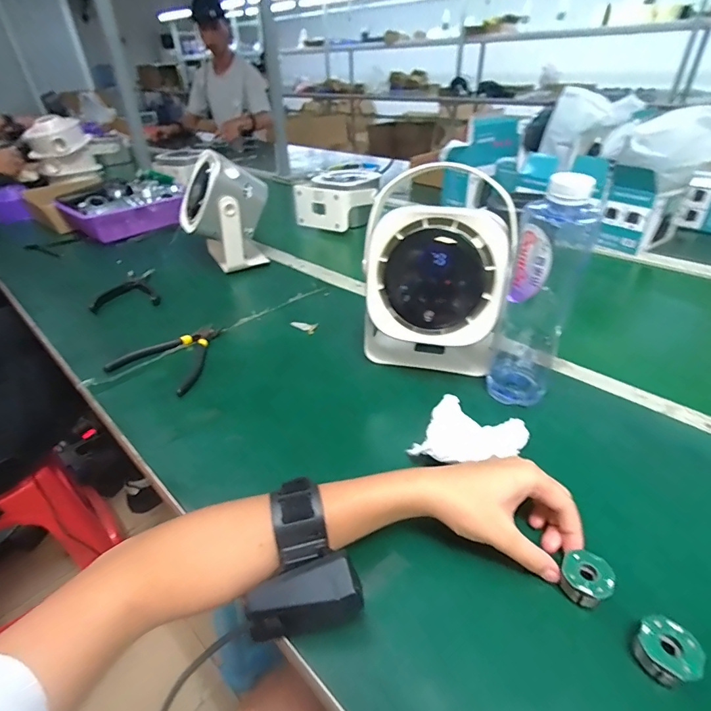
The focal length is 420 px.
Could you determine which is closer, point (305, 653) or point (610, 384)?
point (305, 653)

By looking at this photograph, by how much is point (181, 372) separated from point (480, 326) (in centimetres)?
35.7

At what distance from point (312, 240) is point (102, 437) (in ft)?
3.199

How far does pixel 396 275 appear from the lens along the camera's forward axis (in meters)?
0.447

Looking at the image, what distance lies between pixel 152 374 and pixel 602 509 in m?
0.501

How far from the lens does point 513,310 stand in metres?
0.418

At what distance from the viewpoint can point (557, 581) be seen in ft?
0.972

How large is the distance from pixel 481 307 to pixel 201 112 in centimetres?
256.5

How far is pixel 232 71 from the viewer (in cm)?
223.6

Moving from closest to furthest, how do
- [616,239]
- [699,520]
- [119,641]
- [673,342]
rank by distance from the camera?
1. [119,641]
2. [699,520]
3. [616,239]
4. [673,342]

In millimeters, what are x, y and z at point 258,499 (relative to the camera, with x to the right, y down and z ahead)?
(-71, 105, 307)

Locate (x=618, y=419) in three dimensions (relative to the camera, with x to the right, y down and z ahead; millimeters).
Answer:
(263, 64, 420)

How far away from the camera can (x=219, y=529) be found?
0.292 m

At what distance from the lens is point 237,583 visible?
27.8cm

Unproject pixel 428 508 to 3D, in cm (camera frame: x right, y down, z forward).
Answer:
(5.1, 10.7, 29.3)

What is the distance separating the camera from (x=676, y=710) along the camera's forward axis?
24.7 centimetres

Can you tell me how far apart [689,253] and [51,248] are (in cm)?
138.5

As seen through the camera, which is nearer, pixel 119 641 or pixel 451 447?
pixel 119 641

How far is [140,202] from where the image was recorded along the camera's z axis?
3.119 feet

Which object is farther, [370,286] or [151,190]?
[151,190]

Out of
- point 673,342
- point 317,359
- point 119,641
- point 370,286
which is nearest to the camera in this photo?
point 119,641

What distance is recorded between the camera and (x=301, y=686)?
49.5cm

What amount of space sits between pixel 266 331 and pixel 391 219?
10.20 inches
